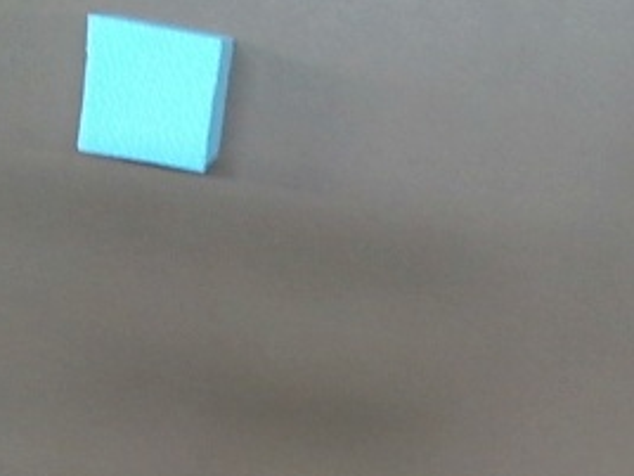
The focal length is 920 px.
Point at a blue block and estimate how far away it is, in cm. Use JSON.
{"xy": [154, 93], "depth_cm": 41.5}
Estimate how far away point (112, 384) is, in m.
0.532
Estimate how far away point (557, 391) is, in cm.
53.3
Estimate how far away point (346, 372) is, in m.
0.528
